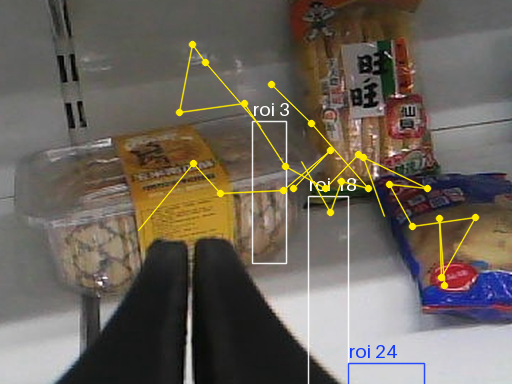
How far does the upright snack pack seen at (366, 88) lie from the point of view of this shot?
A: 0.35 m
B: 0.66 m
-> B: 0.66 m
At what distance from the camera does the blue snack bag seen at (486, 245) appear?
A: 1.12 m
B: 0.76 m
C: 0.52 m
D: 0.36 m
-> C: 0.52 m
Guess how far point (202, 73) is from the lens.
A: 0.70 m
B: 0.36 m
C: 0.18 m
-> A: 0.70 m
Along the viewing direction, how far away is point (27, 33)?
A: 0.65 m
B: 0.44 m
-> A: 0.65 m
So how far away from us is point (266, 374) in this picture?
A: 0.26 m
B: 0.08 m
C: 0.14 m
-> B: 0.08 m
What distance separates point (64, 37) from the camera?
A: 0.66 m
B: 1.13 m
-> A: 0.66 m
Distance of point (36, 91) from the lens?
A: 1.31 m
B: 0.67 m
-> B: 0.67 m
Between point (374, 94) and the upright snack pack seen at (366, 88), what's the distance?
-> 0.01 m
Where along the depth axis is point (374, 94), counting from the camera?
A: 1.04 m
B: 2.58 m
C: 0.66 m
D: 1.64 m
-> C: 0.66 m
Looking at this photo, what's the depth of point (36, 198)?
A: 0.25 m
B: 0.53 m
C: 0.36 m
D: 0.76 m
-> B: 0.53 m
